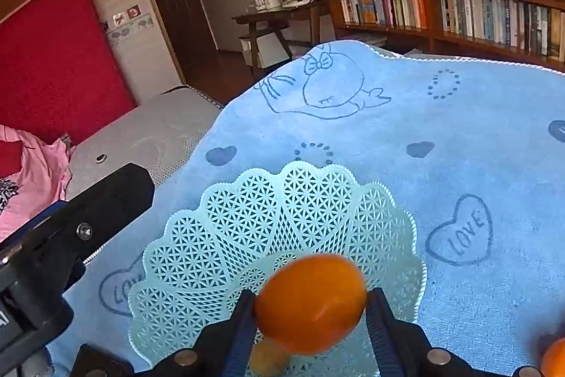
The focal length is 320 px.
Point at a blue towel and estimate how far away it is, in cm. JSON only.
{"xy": [554, 196], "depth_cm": 24.4}
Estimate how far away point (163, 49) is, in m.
2.912
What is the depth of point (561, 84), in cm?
34.2
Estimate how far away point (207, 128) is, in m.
1.417
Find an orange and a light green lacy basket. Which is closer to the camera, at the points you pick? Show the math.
Orange: at (309, 305), depth ~ 10.2 cm
Light green lacy basket: at (253, 224), depth ~ 28.9 cm
Compare the depths: 10.2 < 28.9
Closer: orange
